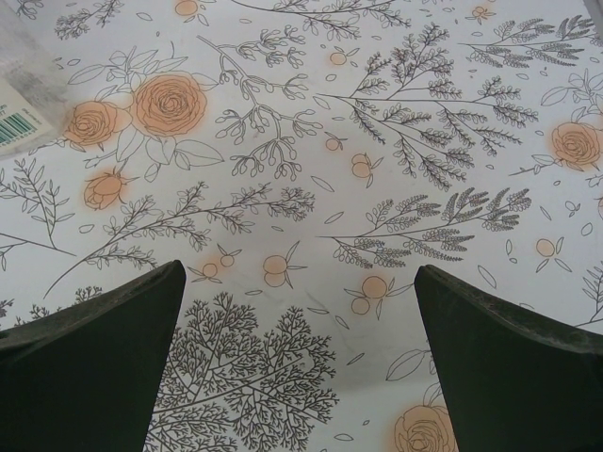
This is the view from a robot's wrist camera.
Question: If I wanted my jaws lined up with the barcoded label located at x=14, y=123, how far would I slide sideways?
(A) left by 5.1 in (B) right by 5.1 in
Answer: A

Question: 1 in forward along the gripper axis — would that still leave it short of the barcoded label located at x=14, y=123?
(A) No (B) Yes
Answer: B

